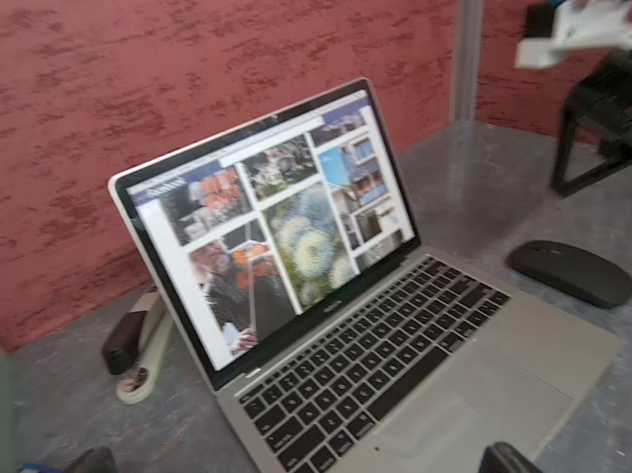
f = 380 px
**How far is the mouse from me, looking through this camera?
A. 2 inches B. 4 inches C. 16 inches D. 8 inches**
C. 16 inches

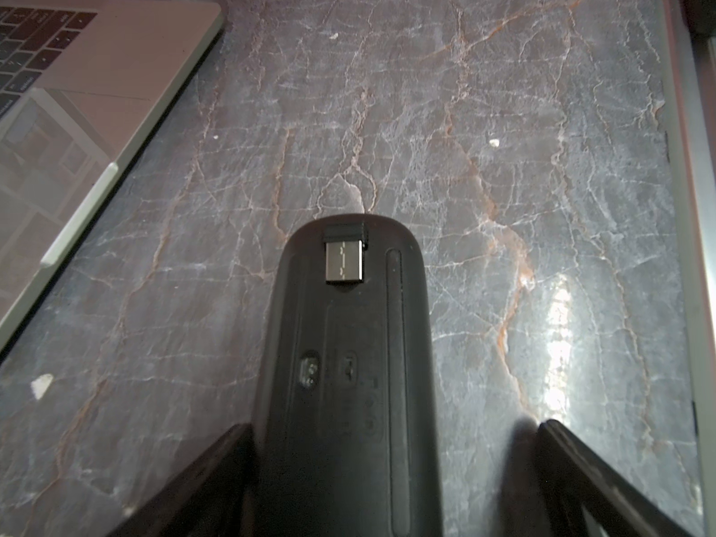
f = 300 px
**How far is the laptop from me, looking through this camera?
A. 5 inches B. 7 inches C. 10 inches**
B. 7 inches

